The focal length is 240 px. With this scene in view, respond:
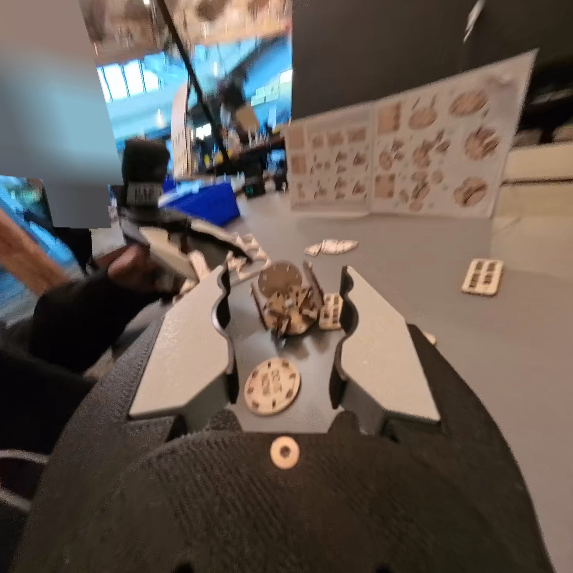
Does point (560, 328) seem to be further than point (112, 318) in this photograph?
No

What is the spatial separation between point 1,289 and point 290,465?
20.010ft

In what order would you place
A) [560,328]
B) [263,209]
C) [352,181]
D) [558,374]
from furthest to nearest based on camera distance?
[263,209]
[352,181]
[560,328]
[558,374]

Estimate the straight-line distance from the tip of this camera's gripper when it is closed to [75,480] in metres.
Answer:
0.125

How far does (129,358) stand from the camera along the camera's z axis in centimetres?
7.5

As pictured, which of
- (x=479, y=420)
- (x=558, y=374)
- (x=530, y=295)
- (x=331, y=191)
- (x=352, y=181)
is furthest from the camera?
(x=331, y=191)

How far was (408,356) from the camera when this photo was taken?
0.250 ft

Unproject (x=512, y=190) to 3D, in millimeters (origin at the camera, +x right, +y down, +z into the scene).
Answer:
(327, -138, 347)

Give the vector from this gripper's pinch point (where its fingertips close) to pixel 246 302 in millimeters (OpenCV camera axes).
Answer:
(-56, 37, 187)

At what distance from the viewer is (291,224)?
52.8cm

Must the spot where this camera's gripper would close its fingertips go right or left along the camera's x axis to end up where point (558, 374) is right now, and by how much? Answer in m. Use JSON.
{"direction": "right", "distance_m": 0.175}

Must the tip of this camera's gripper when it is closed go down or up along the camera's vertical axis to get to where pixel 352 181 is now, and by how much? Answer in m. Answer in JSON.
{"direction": "up", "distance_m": 0.178}

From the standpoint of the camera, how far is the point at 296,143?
0.472 metres

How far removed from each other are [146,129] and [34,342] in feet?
20.666

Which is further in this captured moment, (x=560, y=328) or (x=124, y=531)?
(x=560, y=328)

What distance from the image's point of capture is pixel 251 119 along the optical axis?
2648 millimetres

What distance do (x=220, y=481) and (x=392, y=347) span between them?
6.1 centimetres

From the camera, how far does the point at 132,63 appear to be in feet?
15.429

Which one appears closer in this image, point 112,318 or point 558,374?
point 558,374

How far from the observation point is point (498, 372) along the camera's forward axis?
167 mm

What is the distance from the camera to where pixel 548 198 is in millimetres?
306

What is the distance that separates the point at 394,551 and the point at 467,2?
1.660ft

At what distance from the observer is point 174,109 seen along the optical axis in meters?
1.368

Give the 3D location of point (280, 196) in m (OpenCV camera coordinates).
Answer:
(-0.018, -0.282, 0.753)

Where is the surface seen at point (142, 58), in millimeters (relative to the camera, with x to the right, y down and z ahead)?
(-2840, -4491, 4732)

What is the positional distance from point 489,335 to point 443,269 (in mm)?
95

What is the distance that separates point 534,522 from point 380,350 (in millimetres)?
43
